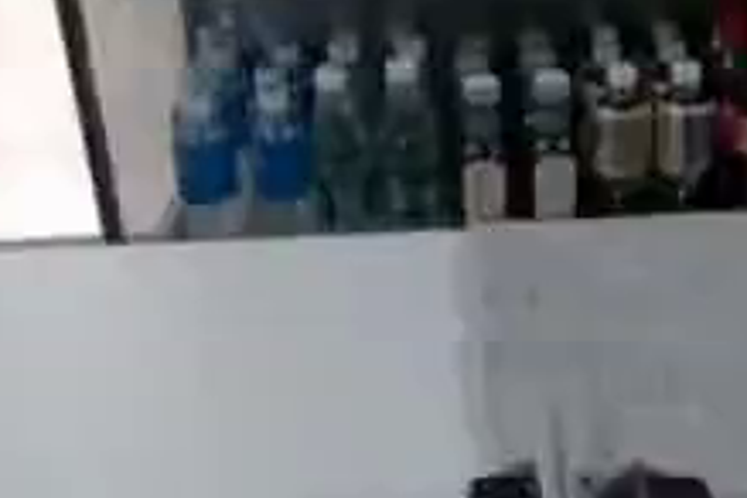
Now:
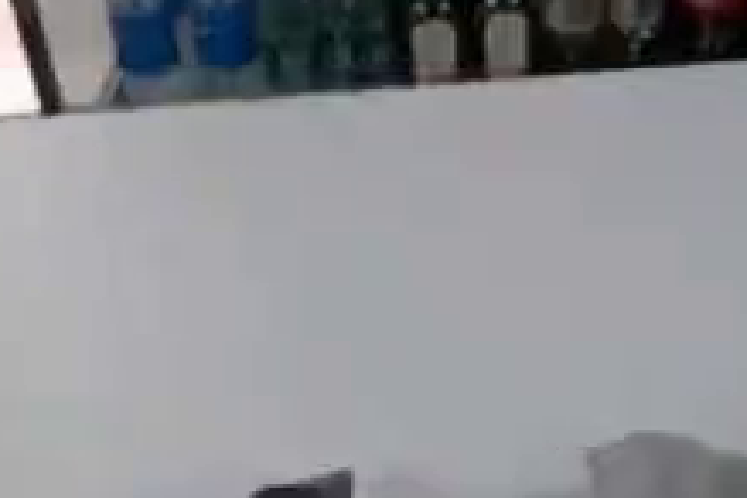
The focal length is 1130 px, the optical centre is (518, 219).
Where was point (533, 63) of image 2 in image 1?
[582, 205]
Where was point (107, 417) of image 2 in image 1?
out of view
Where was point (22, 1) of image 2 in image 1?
[92, 132]
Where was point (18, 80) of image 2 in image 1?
[84, 205]
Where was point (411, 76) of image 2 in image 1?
[461, 215]
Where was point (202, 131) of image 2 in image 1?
[239, 263]
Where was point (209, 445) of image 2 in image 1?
out of view
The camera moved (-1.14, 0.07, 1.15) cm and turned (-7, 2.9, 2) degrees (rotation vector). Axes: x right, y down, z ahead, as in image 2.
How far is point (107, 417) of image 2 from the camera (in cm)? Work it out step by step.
Same point in image 1: out of view, so can't triangulate
Depth ≈ 25.5 cm
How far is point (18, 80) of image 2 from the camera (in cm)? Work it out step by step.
Same point in image 1: (84, 205)
Lens distortion: small
Corrected for the turn = (84, 205) rotated by (7, -2.9, -2) degrees = (10, 81)
Parallax in x = 10 - 18 = -8 px, too small to triangulate
Depth ≈ 180.3 cm
